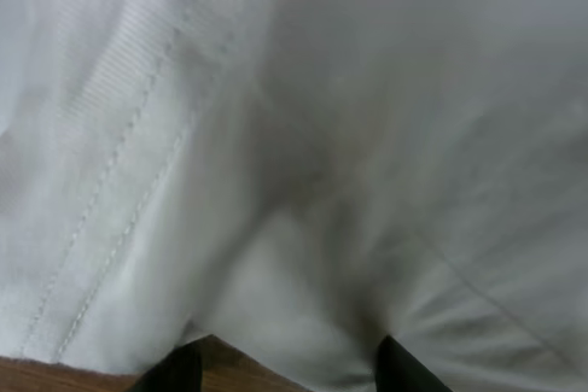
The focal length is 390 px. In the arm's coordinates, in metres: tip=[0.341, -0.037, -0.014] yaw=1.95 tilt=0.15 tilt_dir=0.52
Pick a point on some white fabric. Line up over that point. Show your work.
White fabric: at (296, 176)
Where the gripper would land: (286, 351)
Error right in the image ≈ 0.002 m
Error up in the image ≈ 0.042 m
Image right, in the arm's axes = (cos(yaw), sin(yaw)) = (cos(1.95), sin(1.95)) = (-0.370, 0.929)
Image up, in the arm's axes = (-sin(yaw), cos(yaw)) = (-0.929, -0.370)
Move = error right * image right + error up * image up = 0.002 * (-0.370, 0.929) + 0.042 * (-0.929, -0.370) = (-0.040, -0.014) m
New position = tip + move = (0.341, -0.037) + (-0.040, -0.014) = (0.301, -0.051) m
Length of the move = sqrt((-0.040)^2 + (-0.014)^2) = 0.042 m
Lined up before the move (within 0.02 m)? 0.042 >= 0.02, so no
